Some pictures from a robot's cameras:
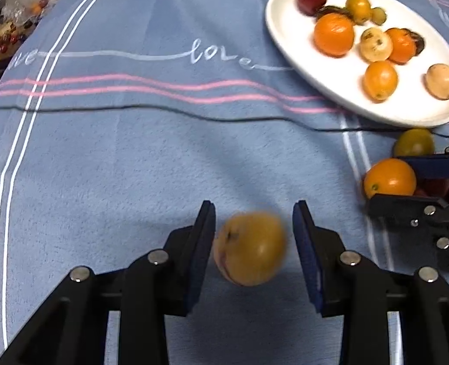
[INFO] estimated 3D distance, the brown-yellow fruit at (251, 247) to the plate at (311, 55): 8.7 inches
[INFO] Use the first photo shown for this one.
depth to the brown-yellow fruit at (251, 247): 3.8 inches
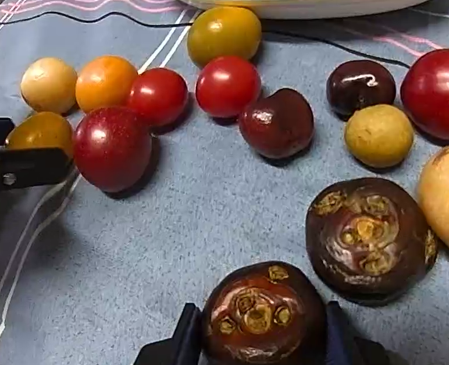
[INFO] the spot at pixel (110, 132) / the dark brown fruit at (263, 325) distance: 4.0 inches
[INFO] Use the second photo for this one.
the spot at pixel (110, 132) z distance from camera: 5.9 inches
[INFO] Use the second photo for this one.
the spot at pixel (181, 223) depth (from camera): 6.0 inches
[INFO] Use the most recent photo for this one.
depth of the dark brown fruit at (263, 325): 3.9 inches
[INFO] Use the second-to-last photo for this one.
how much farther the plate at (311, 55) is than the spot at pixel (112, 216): 2.3 inches
